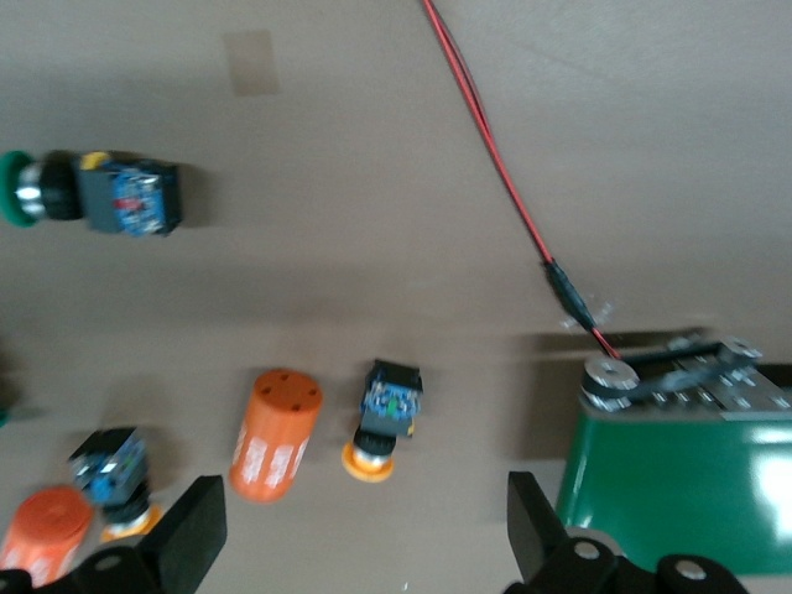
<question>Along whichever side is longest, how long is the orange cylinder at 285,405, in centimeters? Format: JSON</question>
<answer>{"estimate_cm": 9.1}</answer>
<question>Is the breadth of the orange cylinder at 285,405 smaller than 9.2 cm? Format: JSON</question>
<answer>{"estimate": true}</answer>
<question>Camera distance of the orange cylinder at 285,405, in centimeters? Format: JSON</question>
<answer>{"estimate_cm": 30.0}</answer>
